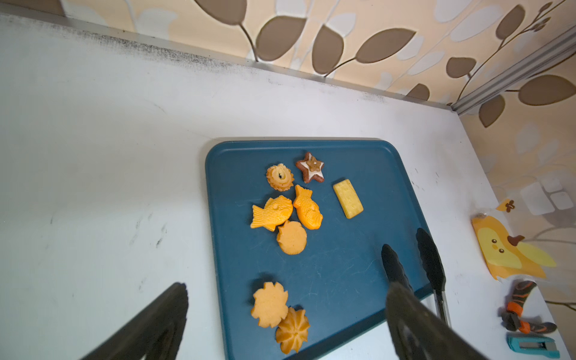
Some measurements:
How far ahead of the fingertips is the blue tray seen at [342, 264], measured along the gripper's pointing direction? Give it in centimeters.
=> 14.4 cm
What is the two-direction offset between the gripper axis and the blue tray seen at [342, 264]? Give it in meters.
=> right by 0.080 m / down by 0.147 m
